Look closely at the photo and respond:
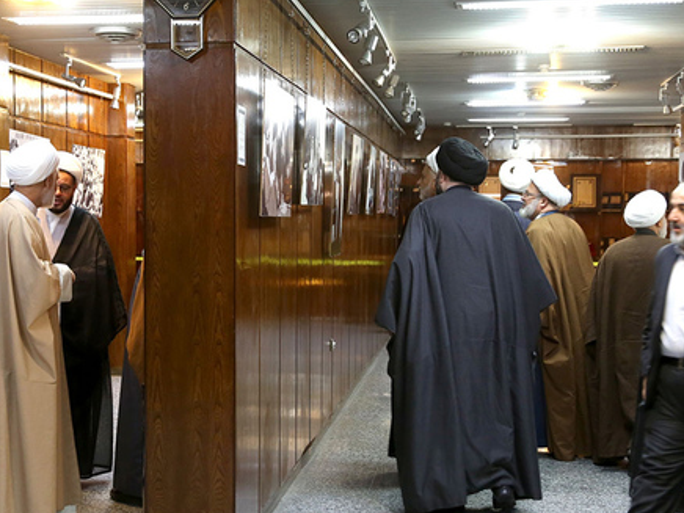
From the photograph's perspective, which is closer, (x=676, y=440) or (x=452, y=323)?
(x=676, y=440)

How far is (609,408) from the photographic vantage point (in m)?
6.58

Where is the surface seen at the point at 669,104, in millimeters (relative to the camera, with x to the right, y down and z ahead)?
(3027, -1407, 10295)

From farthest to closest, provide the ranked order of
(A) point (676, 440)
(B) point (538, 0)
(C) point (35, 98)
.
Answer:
(C) point (35, 98)
(B) point (538, 0)
(A) point (676, 440)

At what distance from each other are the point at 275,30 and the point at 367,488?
8.39 ft

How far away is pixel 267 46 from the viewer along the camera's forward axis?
5219 millimetres

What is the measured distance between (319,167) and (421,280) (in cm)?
177

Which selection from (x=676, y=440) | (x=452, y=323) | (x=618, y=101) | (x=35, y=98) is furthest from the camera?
(x=618, y=101)

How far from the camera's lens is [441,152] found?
18.1 feet

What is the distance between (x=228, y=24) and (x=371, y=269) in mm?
7082

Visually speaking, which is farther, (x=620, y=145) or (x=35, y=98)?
(x=620, y=145)

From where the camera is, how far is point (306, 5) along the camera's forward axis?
6449 mm

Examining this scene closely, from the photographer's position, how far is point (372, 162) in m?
10.6

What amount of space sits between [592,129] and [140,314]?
453 inches

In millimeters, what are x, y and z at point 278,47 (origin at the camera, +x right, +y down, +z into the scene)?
(-328, -1067, 5530)

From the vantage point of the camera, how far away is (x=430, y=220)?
5.46 m

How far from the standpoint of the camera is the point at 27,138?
7.57 meters

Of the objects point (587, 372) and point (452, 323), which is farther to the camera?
point (587, 372)

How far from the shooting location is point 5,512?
464 centimetres

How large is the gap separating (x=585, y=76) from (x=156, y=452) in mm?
6659

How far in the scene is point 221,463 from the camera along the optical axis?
453cm

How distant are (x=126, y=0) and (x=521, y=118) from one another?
8.86 m

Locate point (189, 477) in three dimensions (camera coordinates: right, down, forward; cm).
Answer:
(-65, 95, 453)
